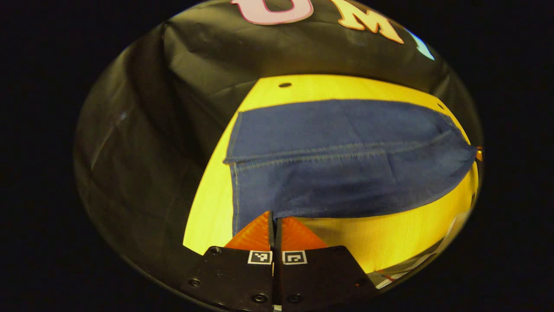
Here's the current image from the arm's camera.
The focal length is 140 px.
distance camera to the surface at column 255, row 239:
7.9 cm.
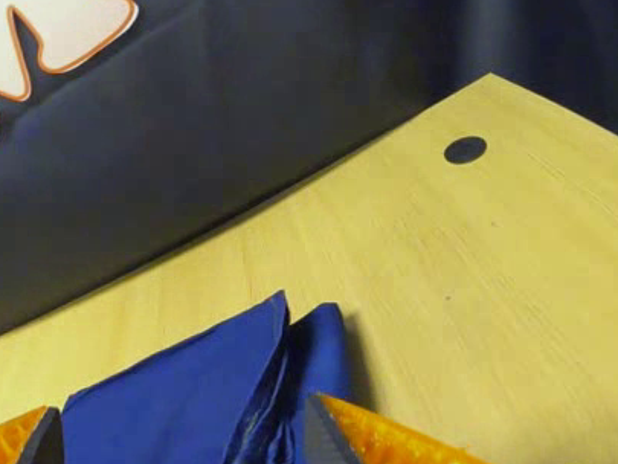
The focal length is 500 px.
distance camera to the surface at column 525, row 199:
46.1 cm.
